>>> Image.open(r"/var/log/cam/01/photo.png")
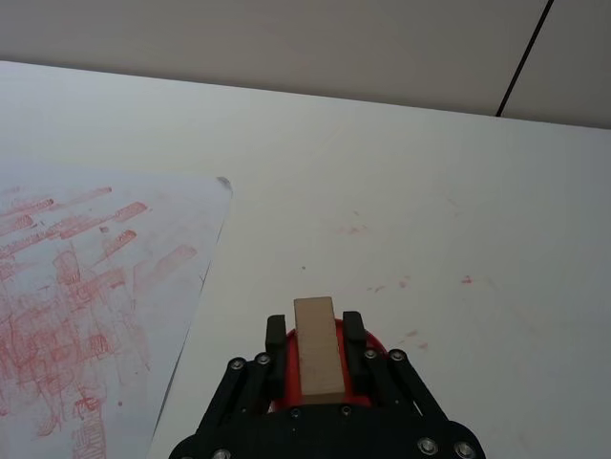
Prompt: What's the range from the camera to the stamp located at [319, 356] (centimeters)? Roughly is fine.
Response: The image puts the stamp located at [319, 356] at a depth of 15 cm.

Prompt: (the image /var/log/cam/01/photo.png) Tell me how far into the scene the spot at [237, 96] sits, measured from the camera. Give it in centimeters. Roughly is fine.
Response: Measured from the camera, the spot at [237, 96] is 38 cm away.

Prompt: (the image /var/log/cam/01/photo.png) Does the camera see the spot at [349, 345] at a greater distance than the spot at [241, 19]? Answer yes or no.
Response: no

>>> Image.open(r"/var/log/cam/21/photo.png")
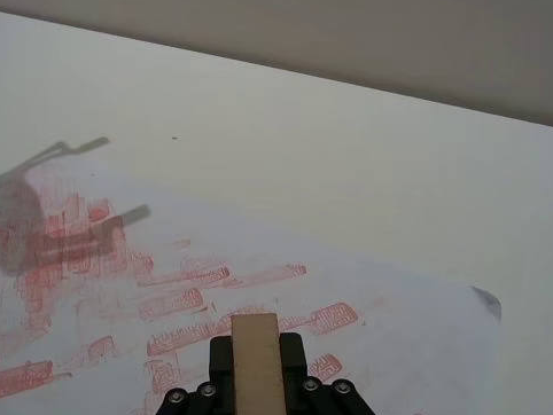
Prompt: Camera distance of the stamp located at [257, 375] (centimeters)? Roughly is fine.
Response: In this image, the depth of the stamp located at [257, 375] is roughly 15 cm.

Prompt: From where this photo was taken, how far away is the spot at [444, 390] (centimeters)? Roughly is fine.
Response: The distance from the camera to the spot at [444, 390] is 19 cm.

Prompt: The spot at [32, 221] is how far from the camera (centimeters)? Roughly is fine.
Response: Along the camera's viewing axis, the spot at [32, 221] is 26 cm out.

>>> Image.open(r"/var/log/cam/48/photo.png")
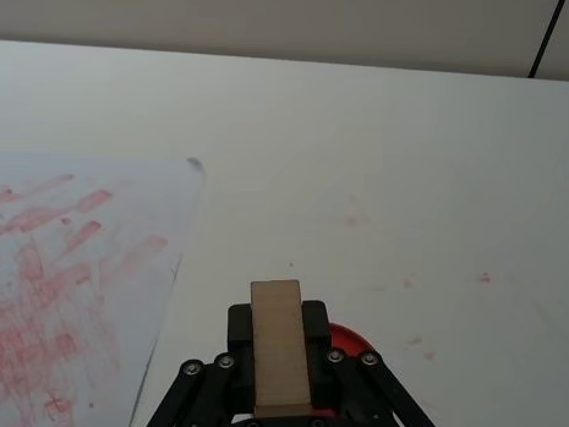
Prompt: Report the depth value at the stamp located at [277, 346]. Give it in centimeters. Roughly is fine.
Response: In camera coordinates, the stamp located at [277, 346] has a depth of 15 cm.

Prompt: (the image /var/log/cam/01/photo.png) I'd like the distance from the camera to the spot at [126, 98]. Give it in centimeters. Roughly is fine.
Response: The spot at [126, 98] appears at a camera distance of 37 cm.

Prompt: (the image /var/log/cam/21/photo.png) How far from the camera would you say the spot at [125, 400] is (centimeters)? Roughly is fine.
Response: From the look of it, the spot at [125, 400] is 18 cm from the camera.

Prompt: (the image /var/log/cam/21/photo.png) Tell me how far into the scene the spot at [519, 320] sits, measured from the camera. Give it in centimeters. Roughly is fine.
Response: From where the picture was taken, the spot at [519, 320] is about 21 cm away.

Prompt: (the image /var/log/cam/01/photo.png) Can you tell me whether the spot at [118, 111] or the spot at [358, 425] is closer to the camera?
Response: Of the spot at [118, 111] and the spot at [358, 425], the shallower in depth is the spot at [358, 425].

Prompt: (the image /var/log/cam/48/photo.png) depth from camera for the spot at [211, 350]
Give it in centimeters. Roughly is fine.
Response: From where the picture was taken, the spot at [211, 350] is about 24 cm away.

